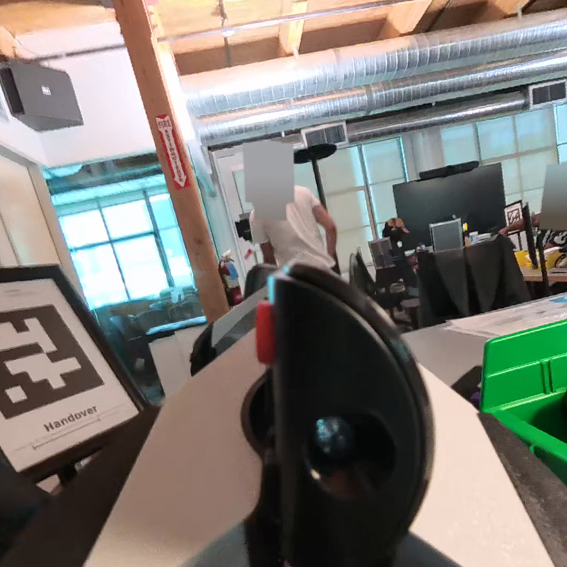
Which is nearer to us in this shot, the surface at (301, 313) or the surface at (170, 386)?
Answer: surface at (301, 313)
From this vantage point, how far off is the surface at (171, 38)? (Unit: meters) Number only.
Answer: 4.08
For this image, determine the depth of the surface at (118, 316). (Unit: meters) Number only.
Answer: 4.79
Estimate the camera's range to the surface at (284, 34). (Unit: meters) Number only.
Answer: 4.69
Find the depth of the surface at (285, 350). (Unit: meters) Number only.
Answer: 0.07
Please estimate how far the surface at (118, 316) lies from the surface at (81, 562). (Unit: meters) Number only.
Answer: 5.03
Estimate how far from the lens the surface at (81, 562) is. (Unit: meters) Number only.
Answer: 0.06
